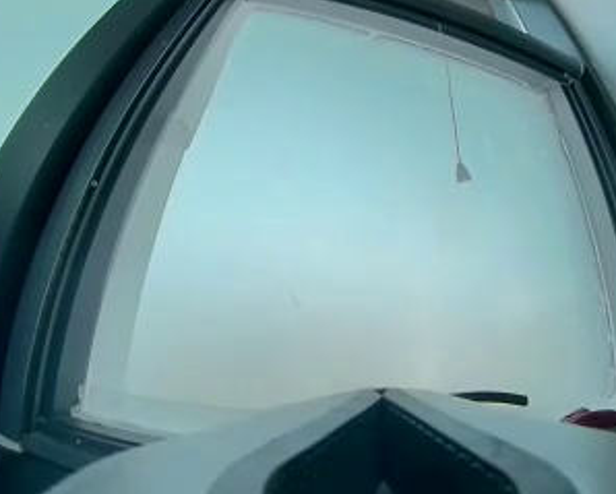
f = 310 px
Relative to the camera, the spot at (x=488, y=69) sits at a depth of 0.573 metres.
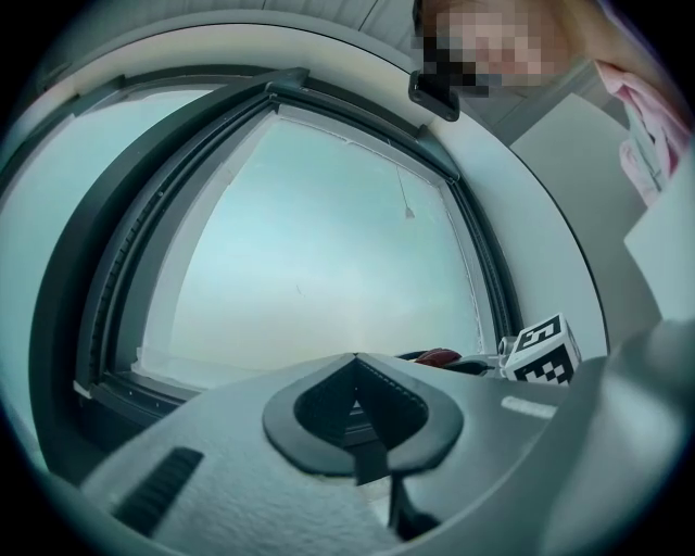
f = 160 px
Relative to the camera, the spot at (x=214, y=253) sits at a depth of 0.210 metres.
